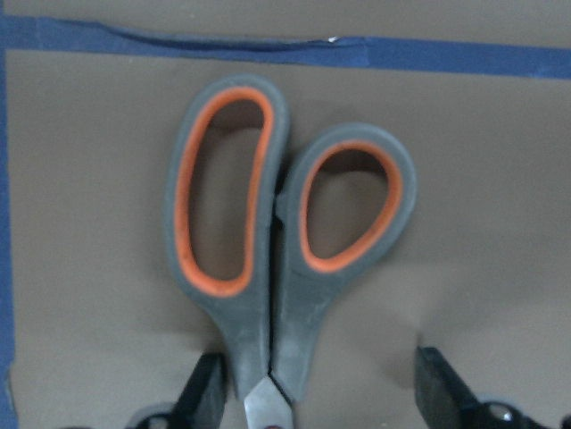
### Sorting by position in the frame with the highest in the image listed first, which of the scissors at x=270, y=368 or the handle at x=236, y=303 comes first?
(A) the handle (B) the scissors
(A) the handle

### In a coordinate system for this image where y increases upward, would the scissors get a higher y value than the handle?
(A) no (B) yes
(A) no

